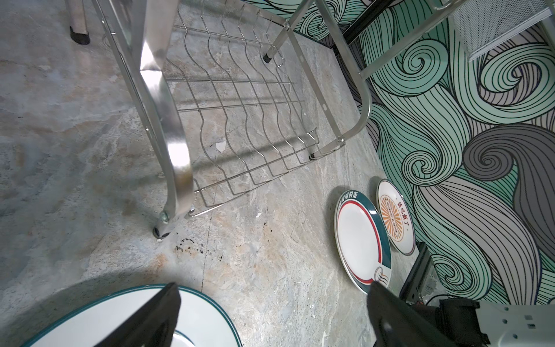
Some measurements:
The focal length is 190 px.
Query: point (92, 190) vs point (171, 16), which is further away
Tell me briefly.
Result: Between point (171, 16) and point (92, 190), the one that lies farther from the camera is point (92, 190).
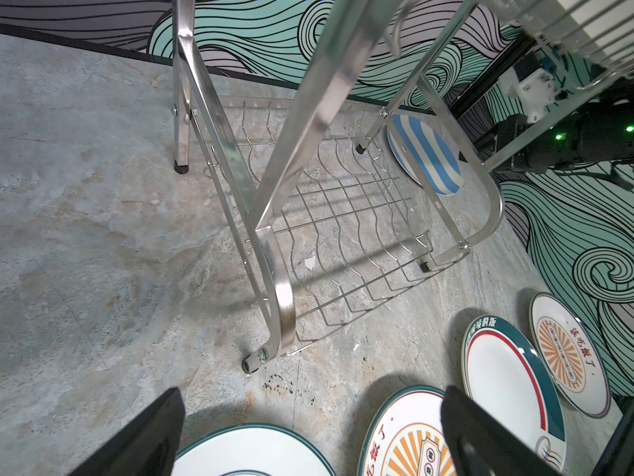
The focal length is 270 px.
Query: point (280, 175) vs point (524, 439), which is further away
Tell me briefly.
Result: Between point (524, 439) and point (280, 175), the one that lies farther from the camera is point (524, 439).
